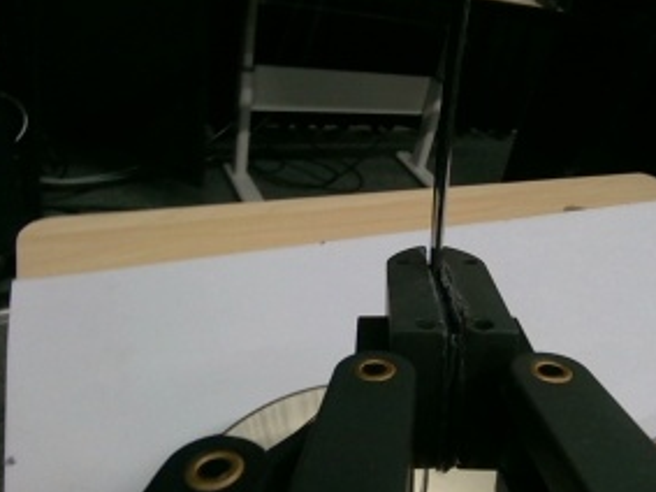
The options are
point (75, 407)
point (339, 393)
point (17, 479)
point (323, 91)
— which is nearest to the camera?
point (339, 393)

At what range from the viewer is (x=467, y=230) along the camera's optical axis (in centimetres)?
45.3

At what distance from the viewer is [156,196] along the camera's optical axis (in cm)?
161.8

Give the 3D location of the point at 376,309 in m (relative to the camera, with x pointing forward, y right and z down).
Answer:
(0.346, 0.034, 0.044)

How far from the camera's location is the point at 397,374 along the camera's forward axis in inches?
2.77

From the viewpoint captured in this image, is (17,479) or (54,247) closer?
(17,479)

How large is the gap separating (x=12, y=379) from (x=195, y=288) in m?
0.11

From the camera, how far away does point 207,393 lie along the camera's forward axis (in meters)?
0.27

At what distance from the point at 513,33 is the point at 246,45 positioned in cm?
141.4

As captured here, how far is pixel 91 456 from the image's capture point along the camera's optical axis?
238 millimetres

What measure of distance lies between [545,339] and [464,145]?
2.22 meters

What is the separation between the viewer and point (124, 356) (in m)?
0.29

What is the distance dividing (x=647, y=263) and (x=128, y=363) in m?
0.46

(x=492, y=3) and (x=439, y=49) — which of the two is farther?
(x=439, y=49)

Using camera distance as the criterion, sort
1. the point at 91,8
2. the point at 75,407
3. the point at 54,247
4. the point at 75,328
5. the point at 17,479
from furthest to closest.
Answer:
the point at 91,8 > the point at 54,247 > the point at 75,328 > the point at 75,407 > the point at 17,479

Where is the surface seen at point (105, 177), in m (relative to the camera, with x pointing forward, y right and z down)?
(1.562, -0.645, -0.200)

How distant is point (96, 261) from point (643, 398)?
1.281 ft

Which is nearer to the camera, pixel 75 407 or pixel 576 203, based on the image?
pixel 75 407

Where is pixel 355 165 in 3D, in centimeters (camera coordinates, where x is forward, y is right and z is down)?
(201.7, 11.6, -31.8)

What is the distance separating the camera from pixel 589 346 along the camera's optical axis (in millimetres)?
350

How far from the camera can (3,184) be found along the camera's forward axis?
1.20m

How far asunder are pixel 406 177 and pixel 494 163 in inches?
22.49

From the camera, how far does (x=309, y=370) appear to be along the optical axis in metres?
0.30
